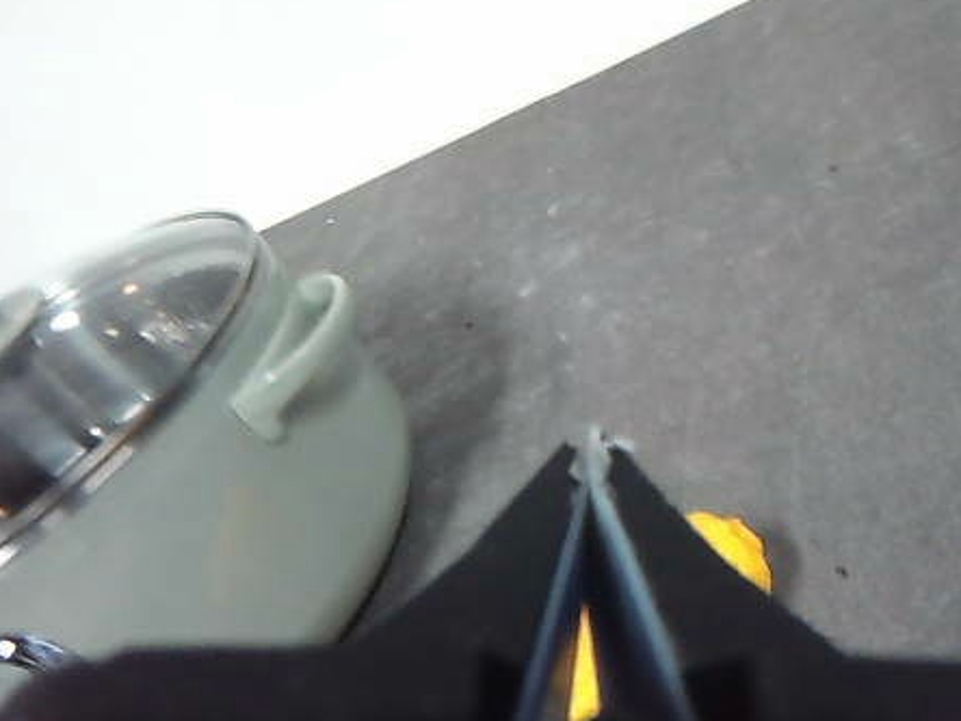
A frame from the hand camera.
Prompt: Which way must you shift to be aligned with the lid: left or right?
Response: Left.

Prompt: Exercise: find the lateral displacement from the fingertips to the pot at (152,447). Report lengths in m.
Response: 0.153 metres to the left.

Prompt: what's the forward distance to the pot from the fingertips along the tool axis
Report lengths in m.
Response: 0.179 metres.

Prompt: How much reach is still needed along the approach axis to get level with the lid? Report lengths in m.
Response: 0.291 metres.

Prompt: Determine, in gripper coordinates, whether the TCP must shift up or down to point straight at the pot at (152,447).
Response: Down.

